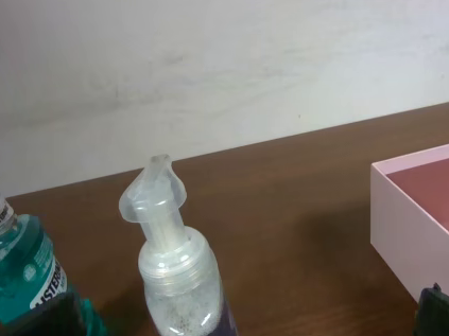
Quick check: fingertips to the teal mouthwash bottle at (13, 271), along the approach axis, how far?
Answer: approximately 0.097 meters
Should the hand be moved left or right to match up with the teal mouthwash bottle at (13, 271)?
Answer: left
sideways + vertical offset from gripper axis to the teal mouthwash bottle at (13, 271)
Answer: left: 0.148 meters, down: 0.069 meters
